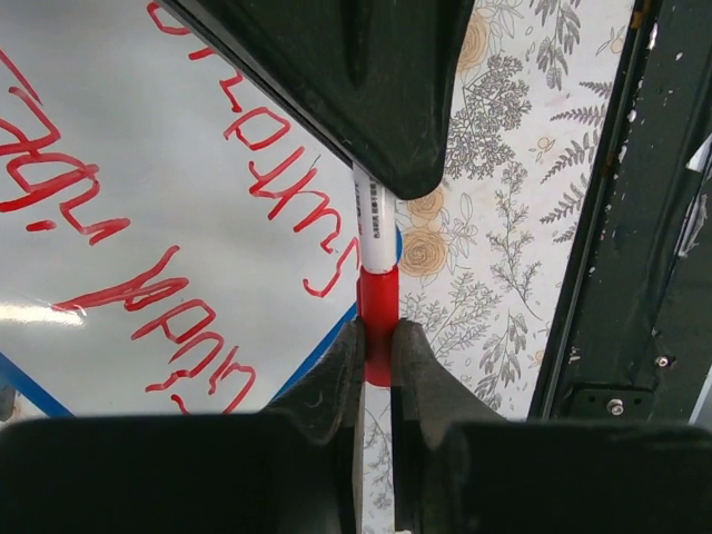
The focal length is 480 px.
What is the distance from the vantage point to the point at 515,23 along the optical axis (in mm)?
295

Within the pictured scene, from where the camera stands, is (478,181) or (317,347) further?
(478,181)

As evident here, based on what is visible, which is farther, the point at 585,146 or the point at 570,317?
the point at 570,317

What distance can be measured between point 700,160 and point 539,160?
113 mm

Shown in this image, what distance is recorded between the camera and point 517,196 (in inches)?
13.30

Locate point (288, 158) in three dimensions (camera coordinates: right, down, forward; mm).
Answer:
(-38, -63, 281)

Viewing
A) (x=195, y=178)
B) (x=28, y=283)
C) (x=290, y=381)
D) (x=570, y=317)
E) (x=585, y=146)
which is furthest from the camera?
(x=570, y=317)

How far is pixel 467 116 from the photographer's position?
12.57 inches

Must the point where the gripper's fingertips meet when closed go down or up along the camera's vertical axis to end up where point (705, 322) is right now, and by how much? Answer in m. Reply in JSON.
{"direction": "down", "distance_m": 0.024}

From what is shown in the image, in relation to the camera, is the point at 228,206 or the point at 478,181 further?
the point at 478,181

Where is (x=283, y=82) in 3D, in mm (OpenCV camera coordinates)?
(-13, -33, 86)

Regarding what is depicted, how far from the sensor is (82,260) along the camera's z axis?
211 mm

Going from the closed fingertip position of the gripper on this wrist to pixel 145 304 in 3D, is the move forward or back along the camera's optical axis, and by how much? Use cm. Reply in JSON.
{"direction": "forward", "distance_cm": 7.7}

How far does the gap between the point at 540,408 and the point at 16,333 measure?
0.38 metres

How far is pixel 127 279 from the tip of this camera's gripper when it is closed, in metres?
0.13

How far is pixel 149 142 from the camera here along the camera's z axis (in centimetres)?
23.2

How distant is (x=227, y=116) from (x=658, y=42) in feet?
0.89

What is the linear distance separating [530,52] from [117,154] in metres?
0.25

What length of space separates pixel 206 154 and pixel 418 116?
6.77 inches

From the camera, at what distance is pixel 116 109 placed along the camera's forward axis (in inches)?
8.81

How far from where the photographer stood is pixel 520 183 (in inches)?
13.15

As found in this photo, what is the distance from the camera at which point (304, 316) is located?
28.0 centimetres

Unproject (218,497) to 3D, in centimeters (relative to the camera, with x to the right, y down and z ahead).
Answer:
(-0.9, 1.5, 3.1)

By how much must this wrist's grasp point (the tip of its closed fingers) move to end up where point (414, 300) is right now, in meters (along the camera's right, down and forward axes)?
(0.037, 0.007, 0.228)

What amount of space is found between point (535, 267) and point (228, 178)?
0.766ft

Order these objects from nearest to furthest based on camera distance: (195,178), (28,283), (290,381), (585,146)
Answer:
(28,283) < (195,178) < (290,381) < (585,146)

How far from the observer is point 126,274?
0.22 m
